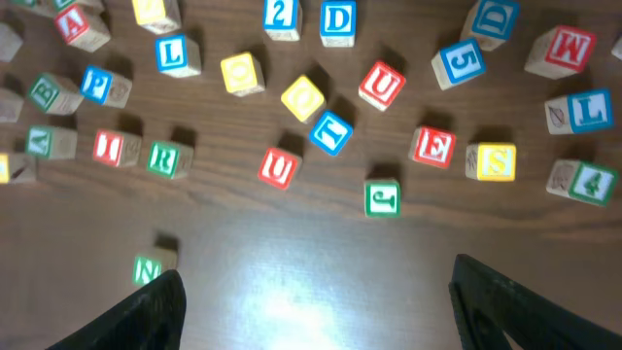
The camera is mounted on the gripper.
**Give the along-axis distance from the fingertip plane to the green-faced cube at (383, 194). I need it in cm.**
17.5 cm

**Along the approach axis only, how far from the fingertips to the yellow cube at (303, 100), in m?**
0.212 m

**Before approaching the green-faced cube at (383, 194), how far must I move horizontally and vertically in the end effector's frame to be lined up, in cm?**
Right by 6.6 cm, then down by 6.2 cm

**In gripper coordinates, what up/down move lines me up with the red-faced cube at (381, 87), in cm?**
Up by 2.6 cm

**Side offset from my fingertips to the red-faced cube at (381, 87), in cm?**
Right by 6.2 cm

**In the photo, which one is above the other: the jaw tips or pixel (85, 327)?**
The jaw tips

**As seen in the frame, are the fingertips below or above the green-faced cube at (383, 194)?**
Below

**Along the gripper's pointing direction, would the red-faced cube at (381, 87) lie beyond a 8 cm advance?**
Yes

